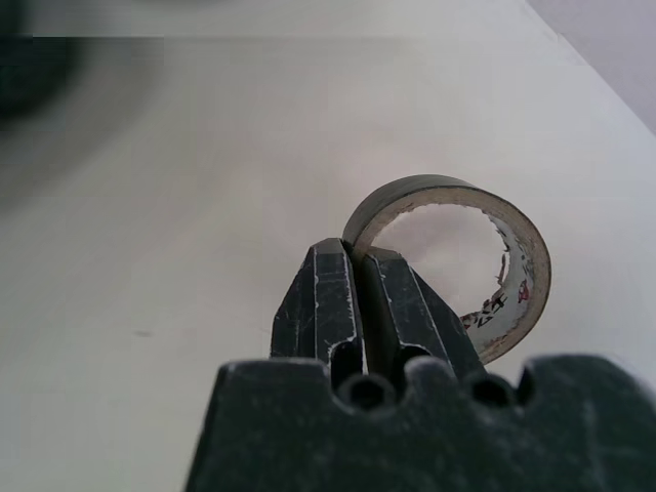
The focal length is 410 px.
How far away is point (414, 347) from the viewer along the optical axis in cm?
6.3

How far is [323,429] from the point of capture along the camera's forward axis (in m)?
0.051

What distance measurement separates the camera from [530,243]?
10.4 cm

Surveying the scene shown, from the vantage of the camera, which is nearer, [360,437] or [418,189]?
[360,437]

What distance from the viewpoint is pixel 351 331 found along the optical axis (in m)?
0.065

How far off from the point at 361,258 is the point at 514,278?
0.142ft

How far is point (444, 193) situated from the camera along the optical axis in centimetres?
10.7

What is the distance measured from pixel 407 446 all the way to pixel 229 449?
0.84 inches

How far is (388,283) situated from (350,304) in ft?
0.035

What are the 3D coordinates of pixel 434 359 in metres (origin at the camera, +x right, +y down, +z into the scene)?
(0.017, 0.018, 0.061)

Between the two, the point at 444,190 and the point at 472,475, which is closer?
the point at 472,475

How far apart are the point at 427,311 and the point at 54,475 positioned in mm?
108

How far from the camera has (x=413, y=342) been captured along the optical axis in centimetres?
6.3

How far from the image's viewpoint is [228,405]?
54 millimetres

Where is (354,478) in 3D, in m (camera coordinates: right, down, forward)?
(0.003, 0.026, 0.045)

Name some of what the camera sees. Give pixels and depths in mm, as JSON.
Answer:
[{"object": "small dark grey tape roll", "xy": [518, 256], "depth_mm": 108}]

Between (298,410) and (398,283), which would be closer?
(298,410)

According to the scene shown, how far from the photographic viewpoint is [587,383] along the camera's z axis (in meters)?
0.056
